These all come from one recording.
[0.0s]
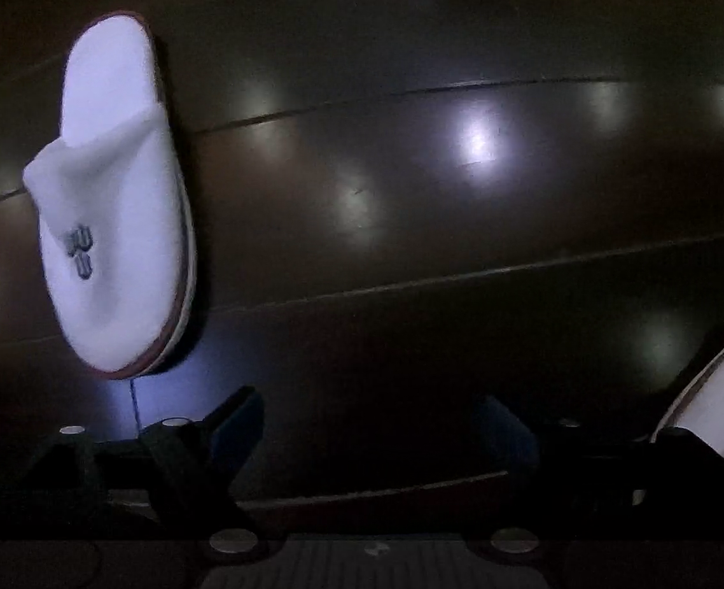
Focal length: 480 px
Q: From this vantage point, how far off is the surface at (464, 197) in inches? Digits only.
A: 11
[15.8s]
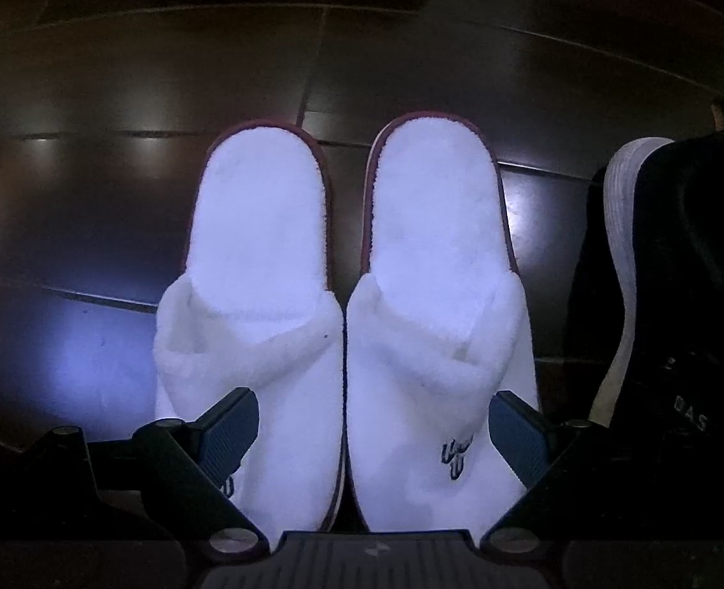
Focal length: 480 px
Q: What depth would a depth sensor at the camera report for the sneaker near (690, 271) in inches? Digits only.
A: 7
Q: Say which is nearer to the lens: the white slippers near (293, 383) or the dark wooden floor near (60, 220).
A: white slippers
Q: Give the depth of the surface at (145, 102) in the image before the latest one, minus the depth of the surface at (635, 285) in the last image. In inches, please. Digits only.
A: 2
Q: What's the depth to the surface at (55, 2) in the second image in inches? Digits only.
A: 12
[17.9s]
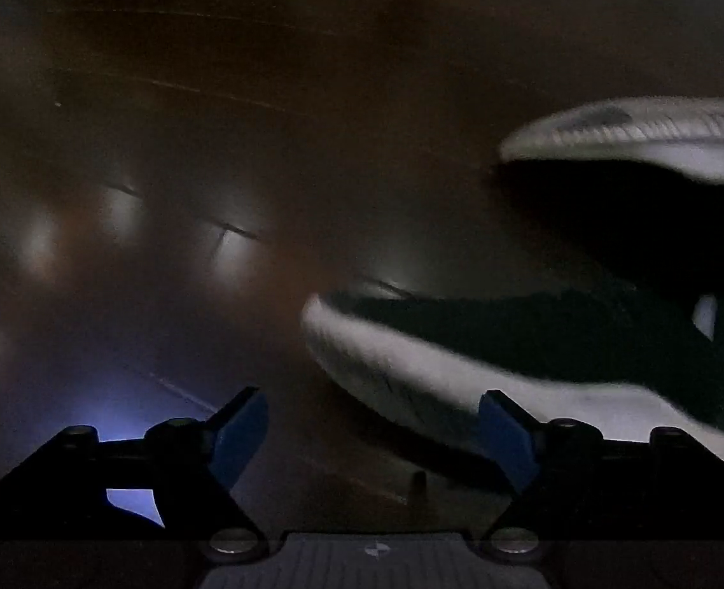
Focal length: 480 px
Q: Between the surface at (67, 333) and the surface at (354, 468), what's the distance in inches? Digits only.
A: 9
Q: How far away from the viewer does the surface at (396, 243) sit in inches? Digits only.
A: 13
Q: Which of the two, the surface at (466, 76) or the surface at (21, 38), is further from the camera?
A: surface at (21, 38)
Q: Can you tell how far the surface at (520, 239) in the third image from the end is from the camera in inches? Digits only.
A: 11
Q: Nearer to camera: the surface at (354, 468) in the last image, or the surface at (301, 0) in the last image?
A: surface at (354, 468) in the last image
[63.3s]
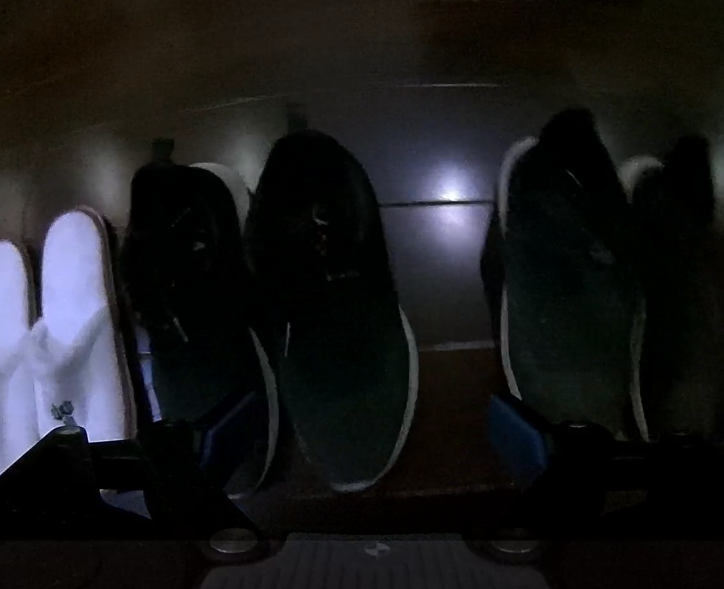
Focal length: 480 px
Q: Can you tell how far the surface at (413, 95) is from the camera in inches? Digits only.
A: 17
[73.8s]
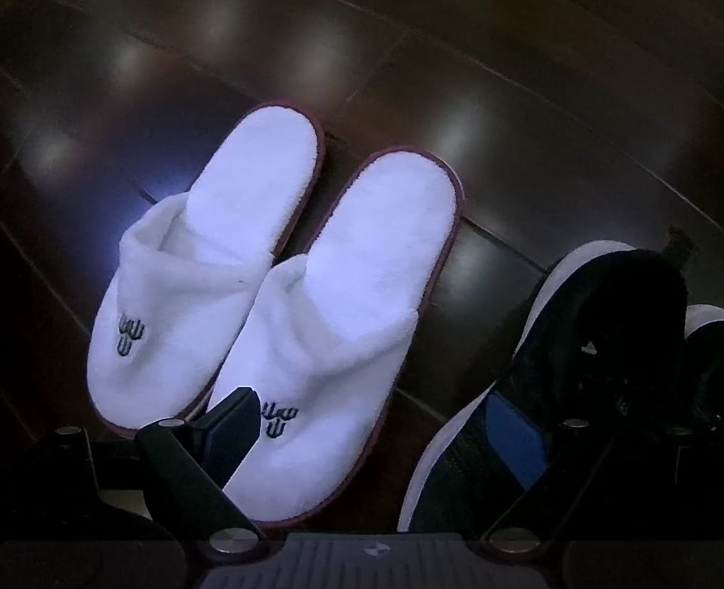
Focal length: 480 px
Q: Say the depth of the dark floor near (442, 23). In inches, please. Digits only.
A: 13
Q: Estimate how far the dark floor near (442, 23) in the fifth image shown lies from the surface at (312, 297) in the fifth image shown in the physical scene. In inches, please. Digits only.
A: 10
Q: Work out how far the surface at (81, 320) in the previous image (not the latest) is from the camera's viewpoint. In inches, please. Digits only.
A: 15
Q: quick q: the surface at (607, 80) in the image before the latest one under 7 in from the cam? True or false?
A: False
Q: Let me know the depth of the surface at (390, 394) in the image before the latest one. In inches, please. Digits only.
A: 14
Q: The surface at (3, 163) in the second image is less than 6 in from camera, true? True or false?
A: False
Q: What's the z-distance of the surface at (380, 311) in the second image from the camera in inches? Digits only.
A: 10
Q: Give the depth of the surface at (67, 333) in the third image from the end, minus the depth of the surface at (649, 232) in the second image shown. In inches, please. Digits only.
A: 4
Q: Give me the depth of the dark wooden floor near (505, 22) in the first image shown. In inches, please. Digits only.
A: 11
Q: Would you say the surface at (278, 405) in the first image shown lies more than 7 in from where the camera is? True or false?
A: True
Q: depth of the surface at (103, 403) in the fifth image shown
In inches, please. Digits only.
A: 12
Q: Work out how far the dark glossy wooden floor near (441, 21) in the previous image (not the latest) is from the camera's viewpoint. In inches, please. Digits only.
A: 17
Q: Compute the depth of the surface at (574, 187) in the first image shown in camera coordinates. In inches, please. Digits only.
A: 11
